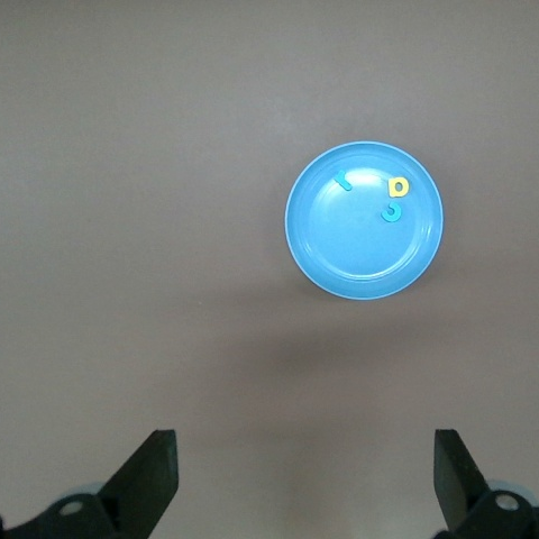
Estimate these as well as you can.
* **the blue plate at pixel (365, 212) offset from the jaw tips along pointing direction:** 15.9 inches
* **lateral correction for the blue plate at pixel (365, 212):** right
